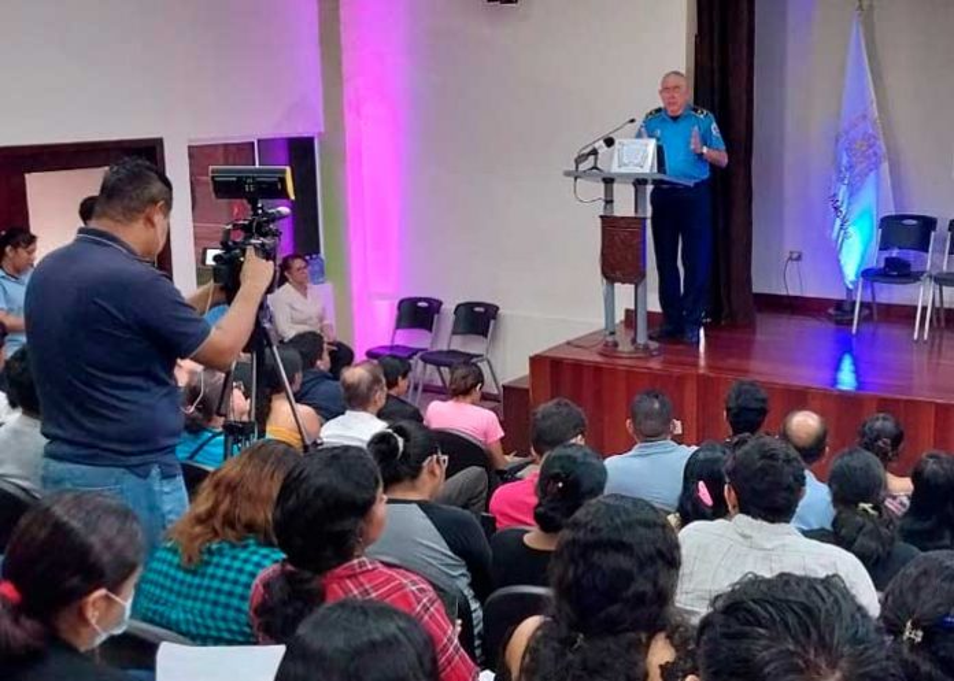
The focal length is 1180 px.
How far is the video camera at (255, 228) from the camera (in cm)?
327.3
